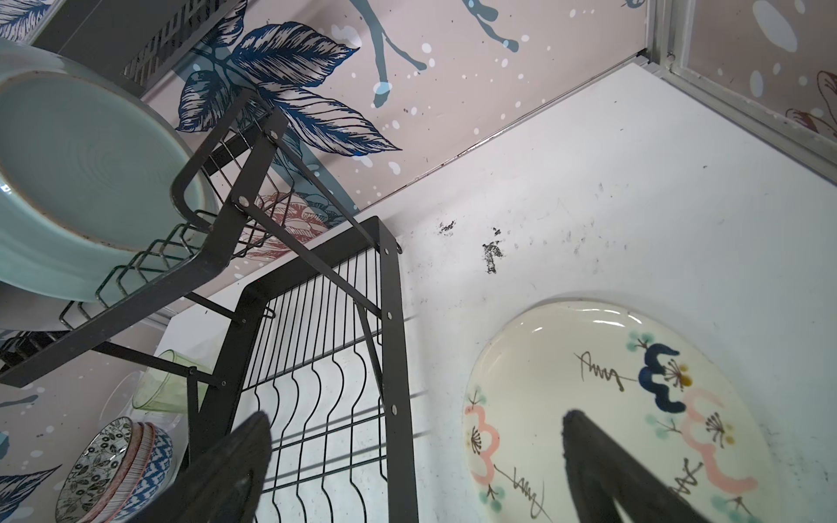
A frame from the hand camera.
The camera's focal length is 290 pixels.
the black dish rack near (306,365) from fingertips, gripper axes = 0.150 meters to the left / 0.223 meters down / 0.242 meters forward.
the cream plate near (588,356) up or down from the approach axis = Down.
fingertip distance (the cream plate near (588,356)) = 0.225 meters.
